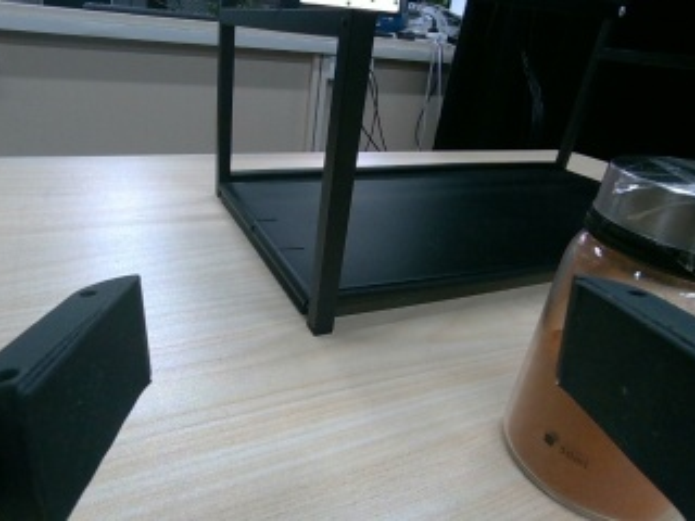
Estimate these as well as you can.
From the viewpoint, the spot at pixel (20, 118) is farther than the spot at pixel (517, 493) by approximately 1.193 metres.
Relative to the camera, the spot at pixel (296, 489) sits at a depth of 0.199 metres.
distance from the spot at pixel (296, 489) to the jar seen at (548, 417) is roughly 0.110 metres
The depth of the jar seen at (548, 417) is 0.202 metres.
